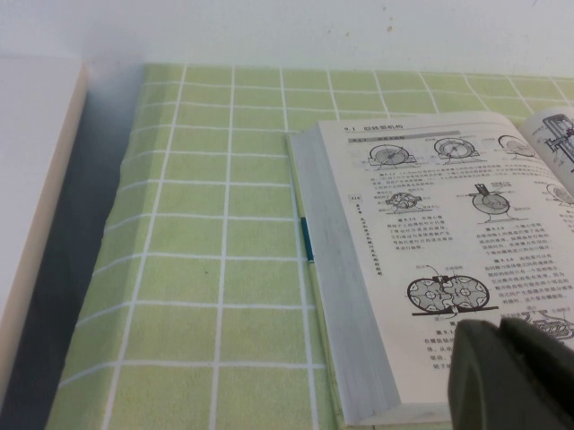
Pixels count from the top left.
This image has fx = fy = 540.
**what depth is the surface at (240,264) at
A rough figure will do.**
approximately 35cm

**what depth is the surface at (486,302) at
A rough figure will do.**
approximately 30cm

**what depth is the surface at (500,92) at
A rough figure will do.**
approximately 57cm

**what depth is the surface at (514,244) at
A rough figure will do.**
approximately 34cm

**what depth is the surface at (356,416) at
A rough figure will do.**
approximately 26cm

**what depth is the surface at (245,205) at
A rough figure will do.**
approximately 39cm

